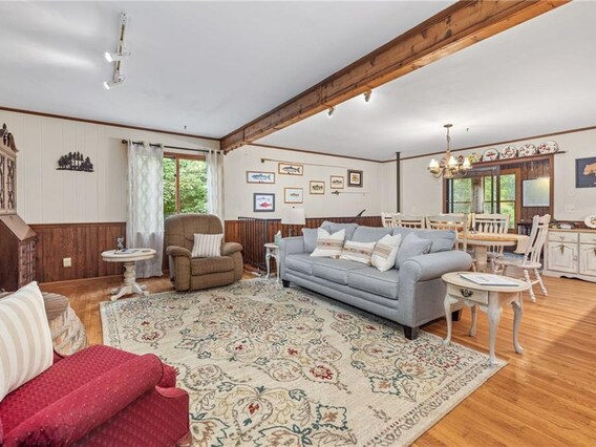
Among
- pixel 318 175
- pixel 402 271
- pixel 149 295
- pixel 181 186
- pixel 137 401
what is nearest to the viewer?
pixel 137 401

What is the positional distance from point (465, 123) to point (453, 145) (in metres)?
1.73

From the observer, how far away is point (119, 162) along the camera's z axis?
481cm

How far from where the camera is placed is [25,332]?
107cm

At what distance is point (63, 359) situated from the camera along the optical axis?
4.29 feet

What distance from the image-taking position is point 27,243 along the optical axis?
3.75m

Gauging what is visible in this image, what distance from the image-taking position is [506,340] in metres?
2.60

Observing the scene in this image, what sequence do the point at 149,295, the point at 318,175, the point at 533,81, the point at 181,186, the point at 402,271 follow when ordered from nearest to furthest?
the point at 402,271 < the point at 533,81 < the point at 149,295 < the point at 181,186 < the point at 318,175

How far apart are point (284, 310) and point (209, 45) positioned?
2621 mm

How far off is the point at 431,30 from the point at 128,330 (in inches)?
139

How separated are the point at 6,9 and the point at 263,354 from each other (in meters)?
3.02

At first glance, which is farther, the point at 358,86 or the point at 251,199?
the point at 251,199

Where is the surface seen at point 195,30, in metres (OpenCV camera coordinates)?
(-0.78, -1.47, 2.33)

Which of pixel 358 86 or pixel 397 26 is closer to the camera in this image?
pixel 397 26

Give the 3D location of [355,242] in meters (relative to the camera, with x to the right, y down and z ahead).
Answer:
(0.69, 0.23, 3.67)

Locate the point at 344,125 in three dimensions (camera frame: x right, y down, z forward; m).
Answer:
(0.75, -1.58, 4.92)

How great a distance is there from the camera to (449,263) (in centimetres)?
281

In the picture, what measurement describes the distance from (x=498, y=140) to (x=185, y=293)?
6.21 m

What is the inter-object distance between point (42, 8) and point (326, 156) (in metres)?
5.80

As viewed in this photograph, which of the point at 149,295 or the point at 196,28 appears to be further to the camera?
the point at 149,295

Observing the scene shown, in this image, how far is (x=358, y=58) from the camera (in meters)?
2.74

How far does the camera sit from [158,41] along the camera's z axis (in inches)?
96.6

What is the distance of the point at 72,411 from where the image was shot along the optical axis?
0.84 m
